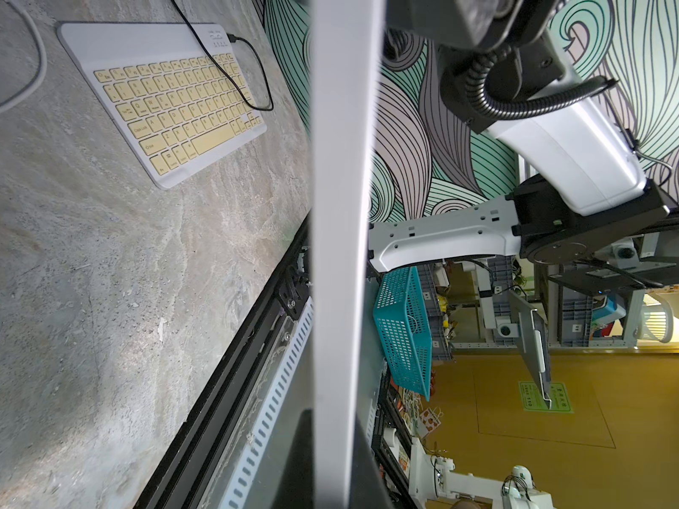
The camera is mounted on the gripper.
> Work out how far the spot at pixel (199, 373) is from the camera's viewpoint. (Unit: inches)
12.5
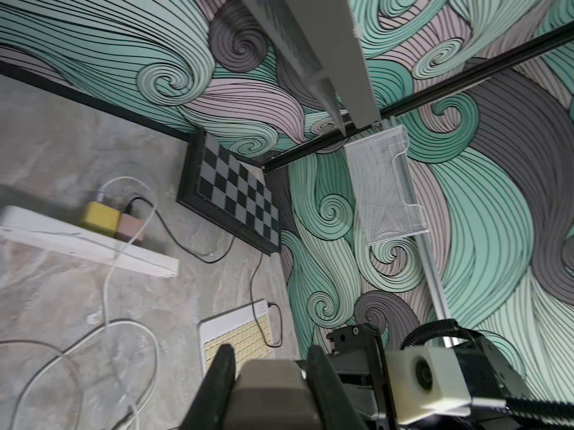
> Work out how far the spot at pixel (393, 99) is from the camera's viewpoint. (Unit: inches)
26.9
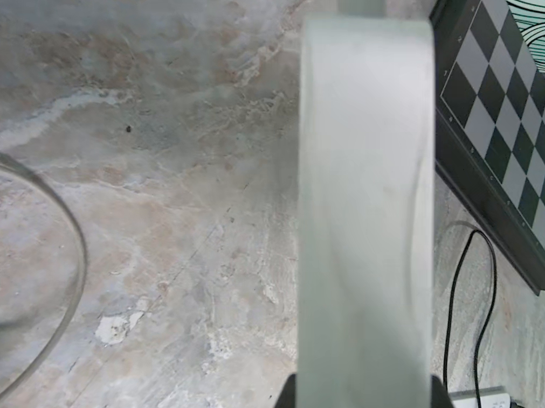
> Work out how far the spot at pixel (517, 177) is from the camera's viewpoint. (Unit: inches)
13.1
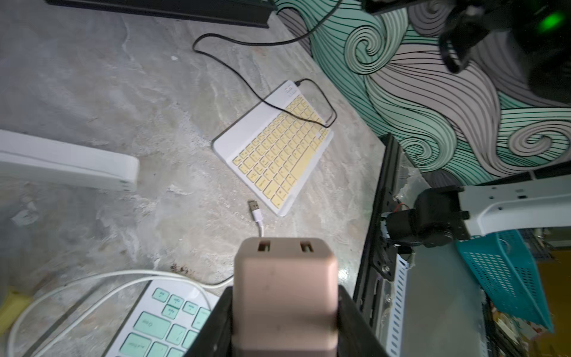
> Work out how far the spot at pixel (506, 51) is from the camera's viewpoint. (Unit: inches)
16.5
